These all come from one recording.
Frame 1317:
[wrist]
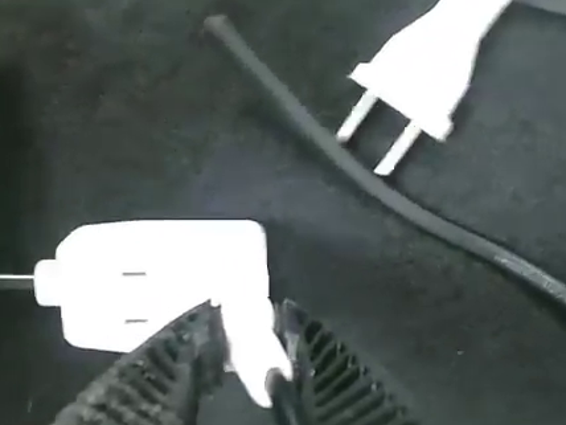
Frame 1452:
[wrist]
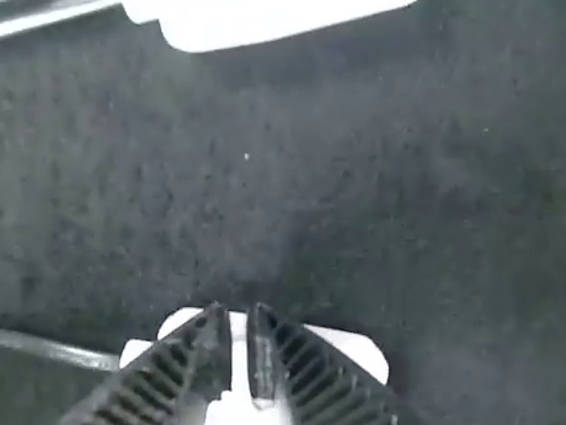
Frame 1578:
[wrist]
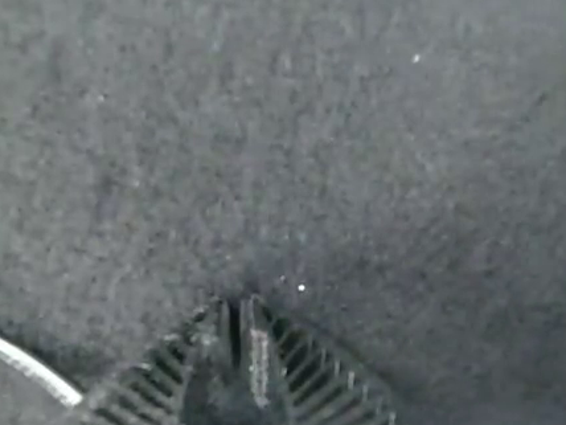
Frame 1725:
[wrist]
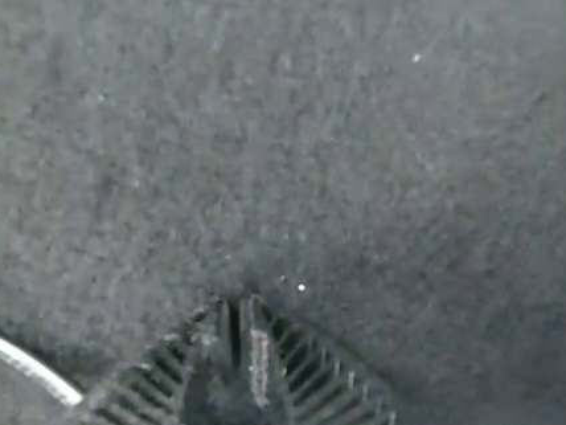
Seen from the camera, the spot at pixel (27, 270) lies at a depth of 0.114 m.
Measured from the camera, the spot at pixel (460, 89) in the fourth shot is 0.110 m away.
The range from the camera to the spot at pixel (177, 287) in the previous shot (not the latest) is 0.125 m.
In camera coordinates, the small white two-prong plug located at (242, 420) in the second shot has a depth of 0.127 m.
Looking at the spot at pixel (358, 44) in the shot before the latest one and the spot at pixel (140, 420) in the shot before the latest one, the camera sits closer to the spot at pixel (140, 420) in the shot before the latest one.
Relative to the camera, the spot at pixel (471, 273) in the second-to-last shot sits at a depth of 0.125 m.
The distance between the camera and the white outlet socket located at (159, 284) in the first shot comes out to 0.151 m.
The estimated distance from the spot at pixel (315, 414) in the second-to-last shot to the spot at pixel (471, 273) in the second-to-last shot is 0.049 m.
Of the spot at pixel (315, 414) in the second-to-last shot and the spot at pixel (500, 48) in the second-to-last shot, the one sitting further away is the spot at pixel (500, 48) in the second-to-last shot.
